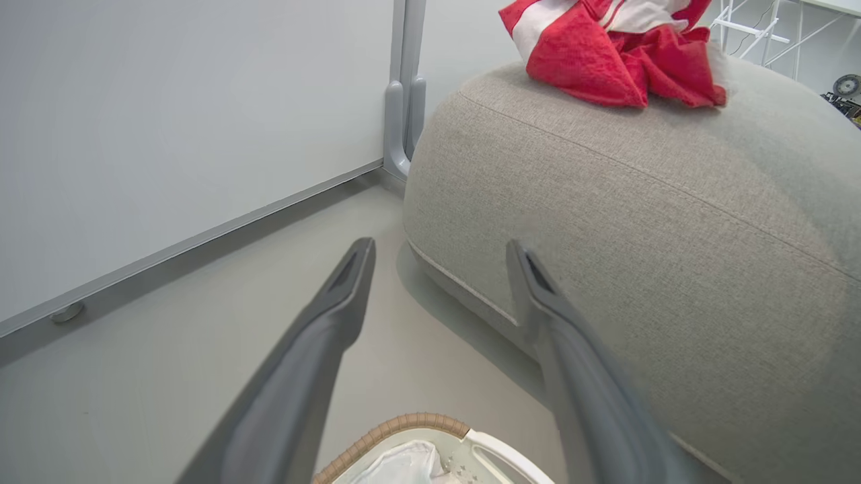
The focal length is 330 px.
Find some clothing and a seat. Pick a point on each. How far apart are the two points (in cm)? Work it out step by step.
Clothing: at (605, 54), depth ≈ 28.7 cm
Seat: at (639, 216), depth ≈ 26.8 cm
Difference across the image ≈ 14.6 cm
Depth difference = 28.7 - 26.8 = 1.9 cm
Distance = √(difference across the image² + depth difference²) = √(14.6² + 1.9²) = 14.7 cm
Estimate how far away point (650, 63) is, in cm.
30.1
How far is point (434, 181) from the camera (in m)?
0.386
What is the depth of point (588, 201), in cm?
28.7
